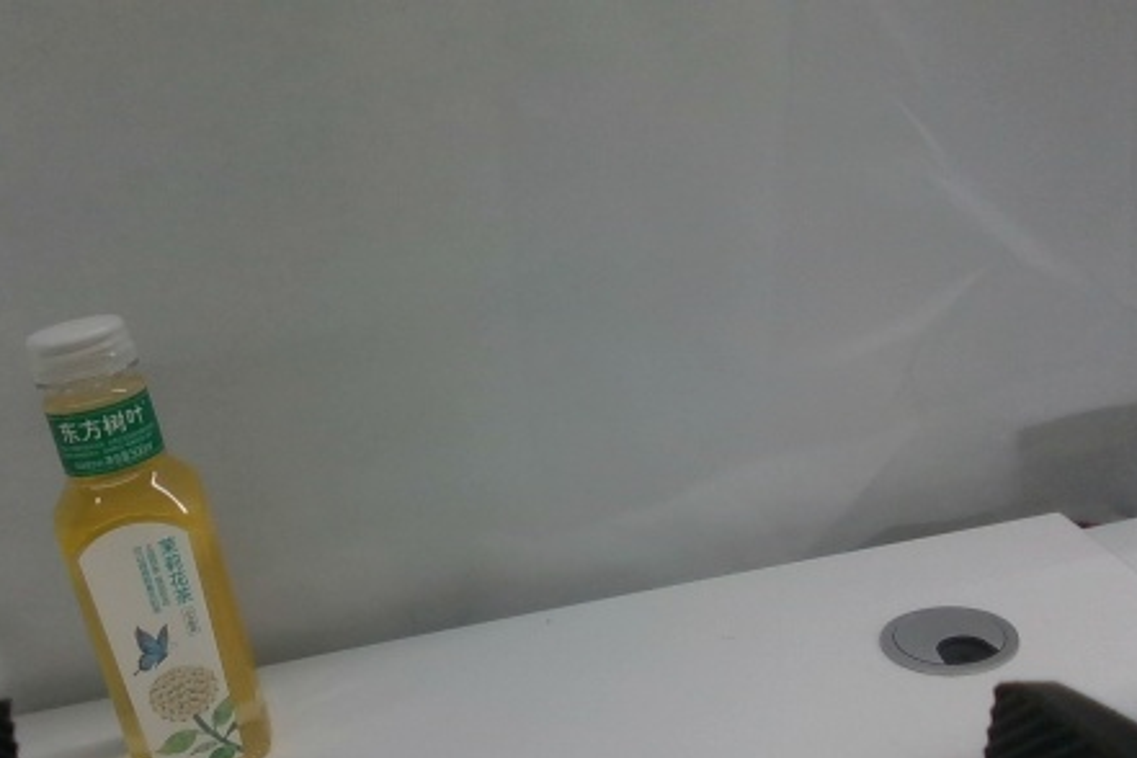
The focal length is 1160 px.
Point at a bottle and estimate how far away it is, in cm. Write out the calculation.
Location: (132, 514)
Edges: (70, 573), (213, 529)
Size in the image = √((213 − 70)² + (573 − 529)²) = 150 px
Real size ≈ 6.0 cm
Depth = focal length × real size ÷ size in the image = 1160 × 6.0 ÷ 150 = 46.4 cm
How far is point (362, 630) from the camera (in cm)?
64.6
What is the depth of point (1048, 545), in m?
0.602
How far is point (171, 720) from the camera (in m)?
0.512
